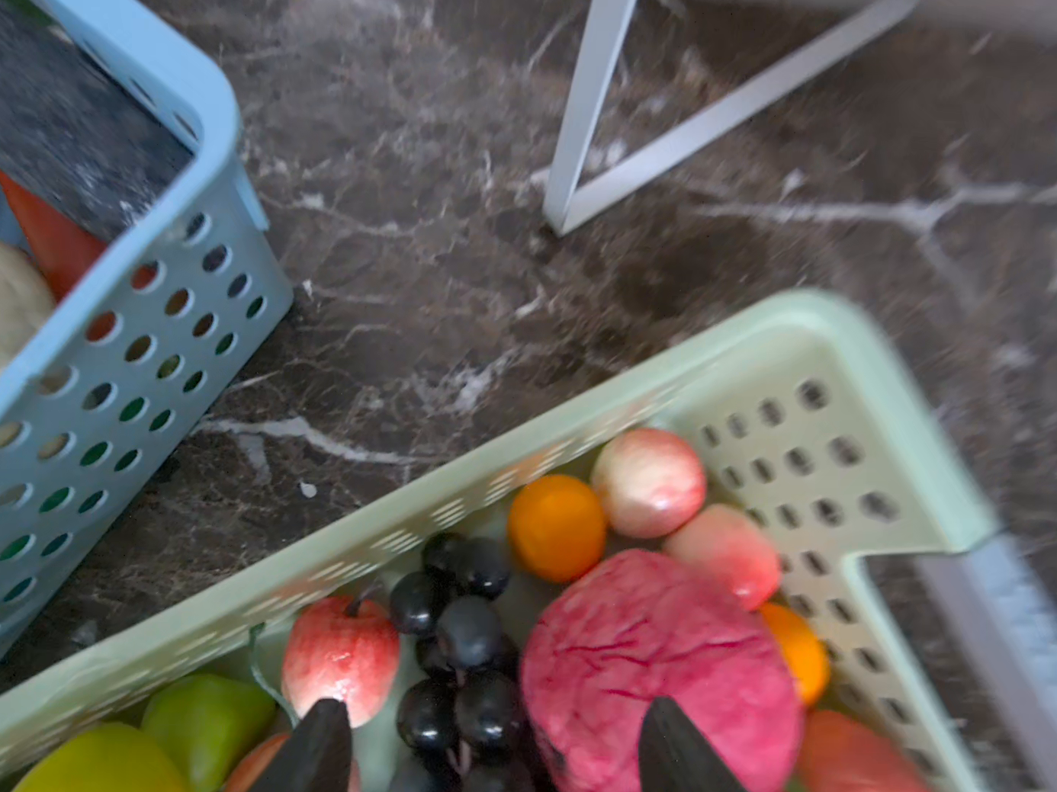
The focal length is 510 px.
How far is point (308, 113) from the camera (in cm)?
20.8
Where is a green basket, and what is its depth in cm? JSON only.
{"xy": [790, 392], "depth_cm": 13.2}
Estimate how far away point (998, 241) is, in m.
0.222
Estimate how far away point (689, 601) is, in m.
0.128
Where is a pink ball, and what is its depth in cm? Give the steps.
Location: (643, 634)
Edge pixels: (541, 748), (776, 644)
Size in the image = √((776 − 541)² + (748 − 644)²) = 257 px
Real size ≈ 6.1 cm
Distance = focal length × real size ÷ size in the image = 510 × 6.1 ÷ 257 = 12.1 cm
